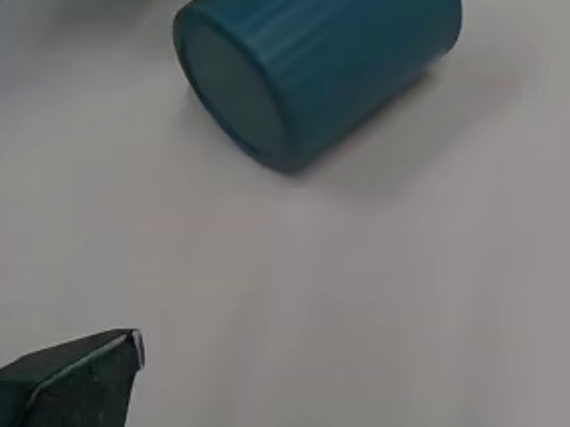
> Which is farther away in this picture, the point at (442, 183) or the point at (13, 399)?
point at (442, 183)
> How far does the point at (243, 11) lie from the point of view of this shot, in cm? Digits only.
29.1
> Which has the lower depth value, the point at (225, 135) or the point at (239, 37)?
point at (239, 37)
